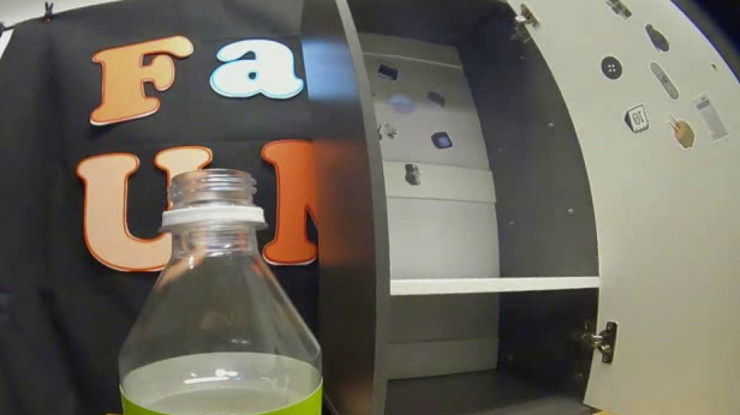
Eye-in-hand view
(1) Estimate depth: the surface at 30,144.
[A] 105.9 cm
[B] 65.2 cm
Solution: [B] 65.2 cm
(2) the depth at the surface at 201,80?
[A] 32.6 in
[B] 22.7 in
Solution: [A] 32.6 in
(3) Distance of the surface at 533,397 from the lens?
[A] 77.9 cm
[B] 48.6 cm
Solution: [B] 48.6 cm
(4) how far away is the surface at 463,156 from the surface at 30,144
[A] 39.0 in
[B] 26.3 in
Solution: [A] 39.0 in
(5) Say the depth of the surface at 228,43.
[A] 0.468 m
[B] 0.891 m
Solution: [B] 0.891 m
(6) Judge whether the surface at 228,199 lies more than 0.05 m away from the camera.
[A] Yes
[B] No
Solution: [A] Yes
